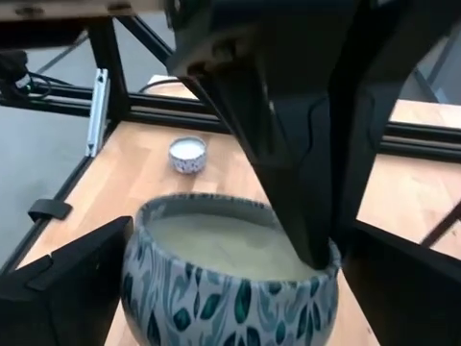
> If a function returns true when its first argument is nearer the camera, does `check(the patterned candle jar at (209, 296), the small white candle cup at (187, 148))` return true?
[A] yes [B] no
[A] yes
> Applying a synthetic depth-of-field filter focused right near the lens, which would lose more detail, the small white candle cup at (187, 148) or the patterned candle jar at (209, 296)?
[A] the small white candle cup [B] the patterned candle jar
[A] the small white candle cup
